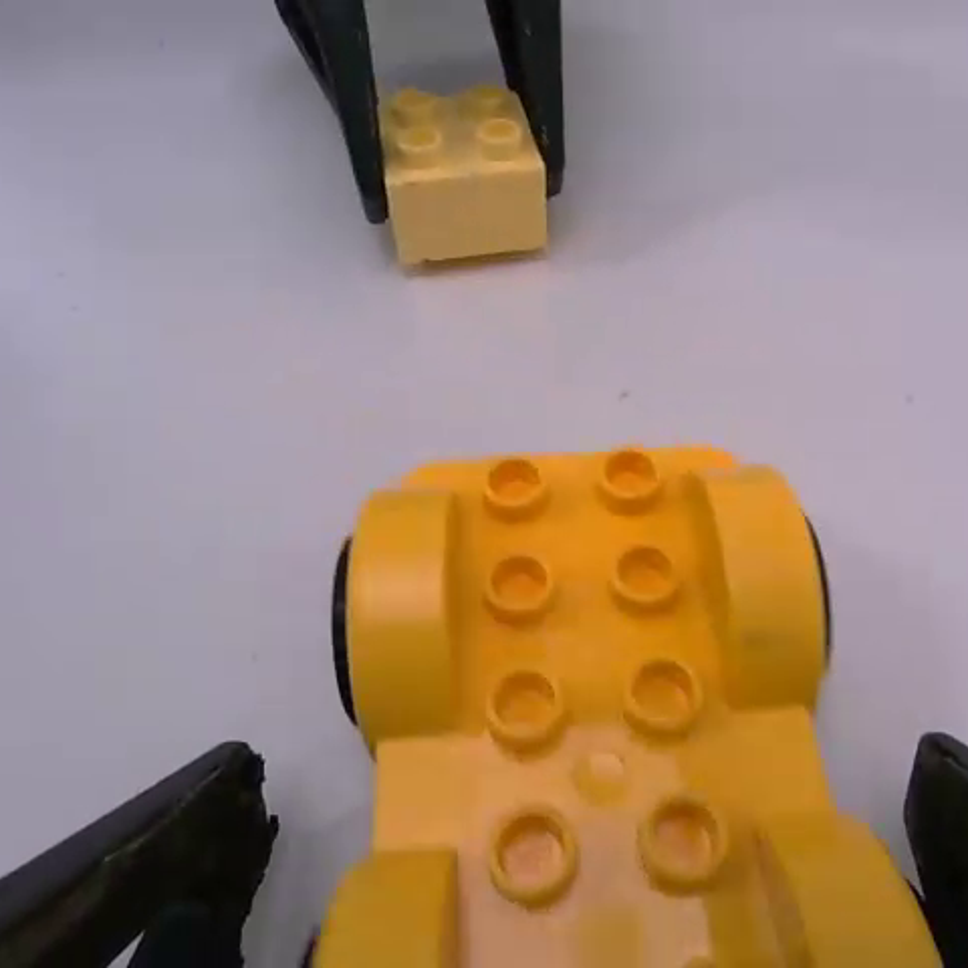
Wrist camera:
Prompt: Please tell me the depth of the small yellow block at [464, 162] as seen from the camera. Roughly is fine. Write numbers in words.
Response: sixteen centimetres

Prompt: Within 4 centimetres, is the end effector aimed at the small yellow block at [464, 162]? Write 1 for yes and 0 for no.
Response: 0

